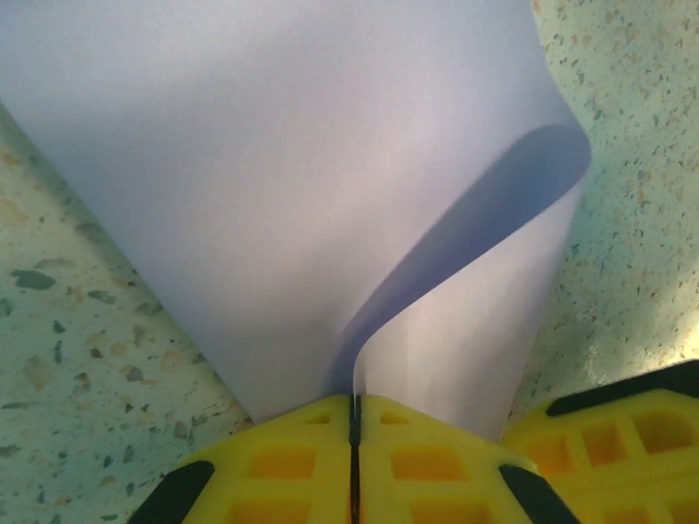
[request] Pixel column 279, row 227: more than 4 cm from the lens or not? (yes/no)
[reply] yes
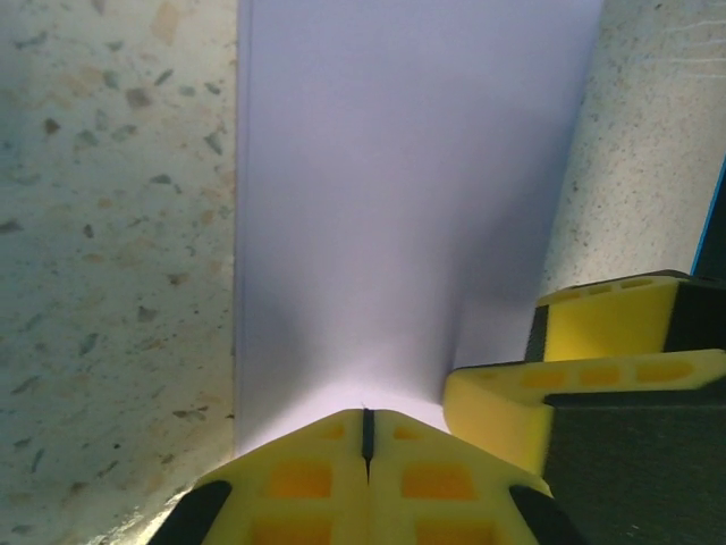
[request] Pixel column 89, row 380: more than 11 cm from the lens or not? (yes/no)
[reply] no
